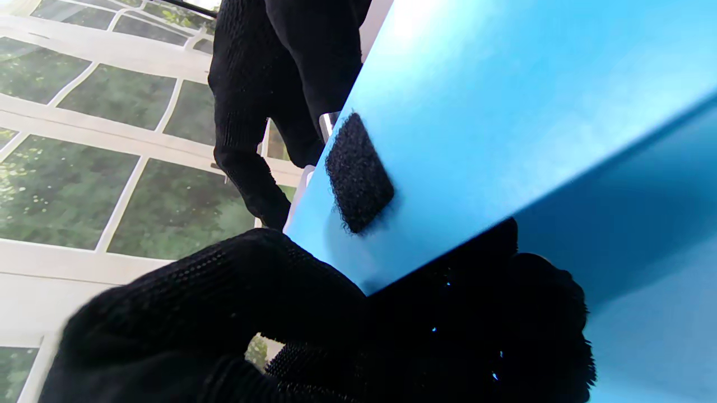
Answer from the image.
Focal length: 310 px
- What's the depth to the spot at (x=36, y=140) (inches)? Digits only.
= 20.1
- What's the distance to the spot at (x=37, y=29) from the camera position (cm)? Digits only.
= 66.0
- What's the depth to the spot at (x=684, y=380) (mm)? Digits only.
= 145
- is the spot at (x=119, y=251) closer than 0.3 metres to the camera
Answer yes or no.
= no
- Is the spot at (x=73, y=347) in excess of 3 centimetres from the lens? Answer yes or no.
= yes
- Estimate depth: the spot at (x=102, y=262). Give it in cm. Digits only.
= 42.8
